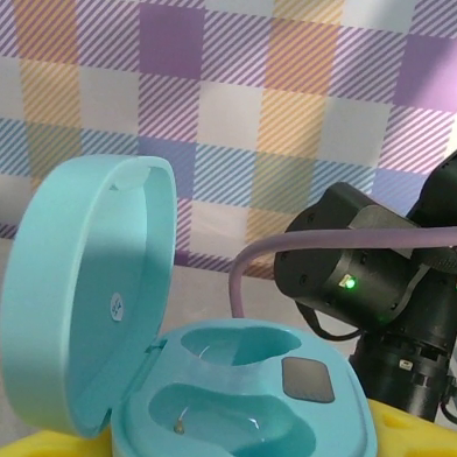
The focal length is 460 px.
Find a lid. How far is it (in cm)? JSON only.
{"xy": [88, 278], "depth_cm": 7.1}
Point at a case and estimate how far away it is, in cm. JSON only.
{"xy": [238, 417], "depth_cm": 7.1}
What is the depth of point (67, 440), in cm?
6.7
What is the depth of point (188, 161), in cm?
68.6
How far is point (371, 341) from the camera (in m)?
0.281
